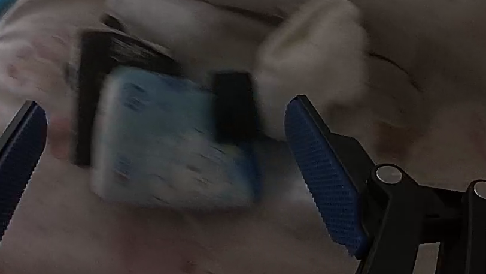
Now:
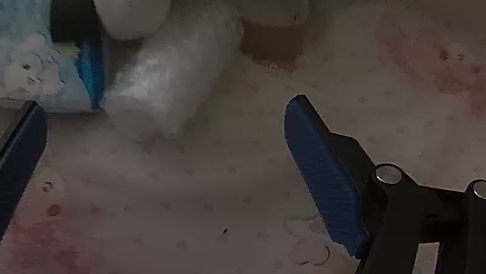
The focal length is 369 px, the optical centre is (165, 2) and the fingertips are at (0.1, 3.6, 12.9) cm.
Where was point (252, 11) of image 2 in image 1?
[377, 109]
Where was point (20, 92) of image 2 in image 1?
[195, 196]
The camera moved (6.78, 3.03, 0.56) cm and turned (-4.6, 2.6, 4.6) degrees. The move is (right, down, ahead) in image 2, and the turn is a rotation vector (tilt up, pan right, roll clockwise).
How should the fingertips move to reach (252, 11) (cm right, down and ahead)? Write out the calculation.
In image 1: (377, 109)
Lens distortion: too large to triangulate
Estimated depth ~ 16.5 cm
Right of the camera = (x - centre x) * depth / focal length = (252 - 165) * 16.5 / 369 = 3.9 cm
Down from the camera = (y - centre y) * depth / focal length = (11 - 2) * 16.5 / 369 = 0.4 cm
From the fingertips = (right, down, depth) - fingertips = (3.9, 0.4, 16.5) - (0.1, 3.6, 12.9) = (3.8, -3.2, 3.6) cm
Would closing now pinch that exact spot? no
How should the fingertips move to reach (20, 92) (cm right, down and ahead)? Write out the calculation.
In image 1: (195, 196)
Lens distortion: too large to triangulate
Estimated depth ~ 13.5 cm
Right of the camera ~ -5.7 cm
Down from the camera ~ 3.6 cm
From the fingertips = (right, down, depth) - fingertips = (-5.7, 3.6, 13.5) - (0.1, 3.6, 12.9) = (-5.8, 0.0, 0.6) cm
Would closing now pinch that exact spot? no
